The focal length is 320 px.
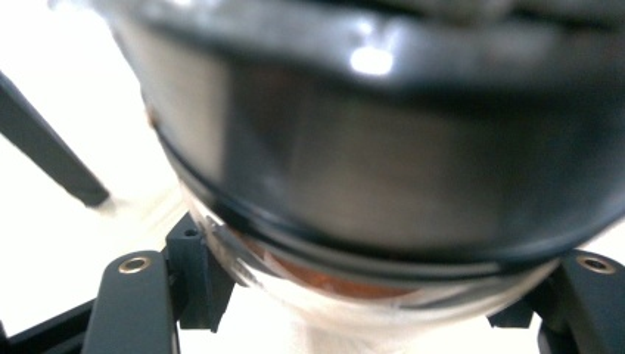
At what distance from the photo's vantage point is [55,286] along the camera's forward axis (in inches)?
7.23

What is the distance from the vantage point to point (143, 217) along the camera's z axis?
212mm

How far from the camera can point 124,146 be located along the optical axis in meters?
0.245

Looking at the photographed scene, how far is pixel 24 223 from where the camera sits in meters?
0.204

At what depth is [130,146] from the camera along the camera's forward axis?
246 mm

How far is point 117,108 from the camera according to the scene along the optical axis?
26.8 cm

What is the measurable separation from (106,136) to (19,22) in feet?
0.696

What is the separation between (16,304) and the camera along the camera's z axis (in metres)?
0.177

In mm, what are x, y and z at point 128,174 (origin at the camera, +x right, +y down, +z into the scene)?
(-132, -1, 231)

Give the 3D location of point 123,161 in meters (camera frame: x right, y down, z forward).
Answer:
(-0.141, -0.011, 0.237)

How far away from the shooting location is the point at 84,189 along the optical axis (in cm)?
21.2
